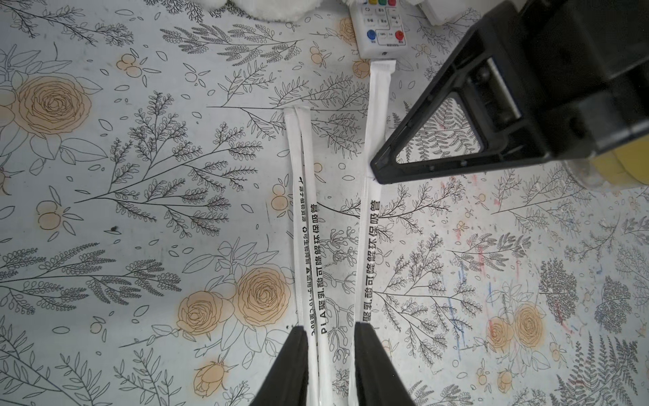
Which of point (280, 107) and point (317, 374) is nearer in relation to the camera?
point (317, 374)

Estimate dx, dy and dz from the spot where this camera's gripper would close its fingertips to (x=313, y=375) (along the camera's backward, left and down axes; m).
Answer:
(-0.068, 0.011, 0.063)

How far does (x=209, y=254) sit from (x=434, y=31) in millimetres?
309

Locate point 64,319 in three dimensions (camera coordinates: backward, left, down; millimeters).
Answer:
(-135, 156, 63)

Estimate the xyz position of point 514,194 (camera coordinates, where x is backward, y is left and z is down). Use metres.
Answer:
(-0.252, -0.204, -0.010)

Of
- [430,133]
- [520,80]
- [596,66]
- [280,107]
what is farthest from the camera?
[430,133]

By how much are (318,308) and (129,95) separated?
0.645 ft

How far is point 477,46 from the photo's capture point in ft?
0.33

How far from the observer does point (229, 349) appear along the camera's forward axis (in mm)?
155

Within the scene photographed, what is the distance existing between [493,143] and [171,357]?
220 mm

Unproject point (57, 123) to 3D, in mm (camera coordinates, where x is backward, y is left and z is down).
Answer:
(-149, 176, -49)

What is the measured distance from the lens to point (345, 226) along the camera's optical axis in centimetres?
19.1

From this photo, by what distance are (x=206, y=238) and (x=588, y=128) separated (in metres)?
0.20

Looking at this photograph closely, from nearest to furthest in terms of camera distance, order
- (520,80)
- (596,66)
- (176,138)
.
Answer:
1. (596,66)
2. (520,80)
3. (176,138)

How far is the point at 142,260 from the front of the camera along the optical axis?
150mm

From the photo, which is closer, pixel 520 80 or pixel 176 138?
pixel 520 80

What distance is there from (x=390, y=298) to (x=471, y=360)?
95mm

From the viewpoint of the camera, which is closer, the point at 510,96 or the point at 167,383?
the point at 510,96

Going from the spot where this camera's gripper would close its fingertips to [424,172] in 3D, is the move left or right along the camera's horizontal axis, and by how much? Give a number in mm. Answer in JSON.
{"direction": "right", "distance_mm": 53}

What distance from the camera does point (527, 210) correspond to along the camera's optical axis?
253mm

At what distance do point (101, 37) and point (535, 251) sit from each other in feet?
1.40

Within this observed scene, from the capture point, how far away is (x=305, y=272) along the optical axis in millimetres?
171

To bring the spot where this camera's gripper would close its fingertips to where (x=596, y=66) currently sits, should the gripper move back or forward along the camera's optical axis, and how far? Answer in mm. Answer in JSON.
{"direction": "back", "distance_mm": 26}

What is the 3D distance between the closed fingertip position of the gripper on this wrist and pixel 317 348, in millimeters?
86

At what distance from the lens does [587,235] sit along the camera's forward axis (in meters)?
0.28

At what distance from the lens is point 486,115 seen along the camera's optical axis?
0.358ft

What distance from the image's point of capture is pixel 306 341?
0.276ft
